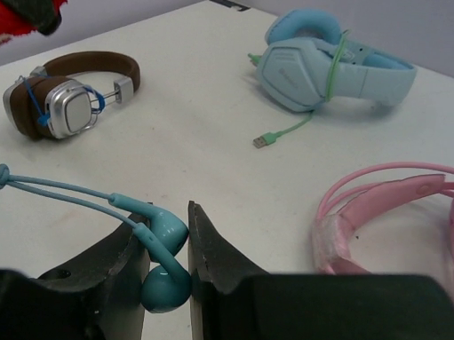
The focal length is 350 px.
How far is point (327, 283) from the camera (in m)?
0.034
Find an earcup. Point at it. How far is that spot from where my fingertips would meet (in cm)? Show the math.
Where the fingertips would meet: pixel (169, 212), depth: about 14.9 cm
Earcup: pixel (319, 24), depth: about 49.7 cm
Ahead = object depth - fingertip depth = 49.7 - 14.9 = 34.8 cm
Right of the fingertips: about 20.1 cm
Down from the fingertips: about -23.2 cm
Distance = sqrt(ahead^2 + right^2 + down^2) = sqrt(34.8^2 + 20.1^2 + (-23.2)^2) = 46.4 cm
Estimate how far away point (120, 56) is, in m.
0.569
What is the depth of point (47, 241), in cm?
34.5
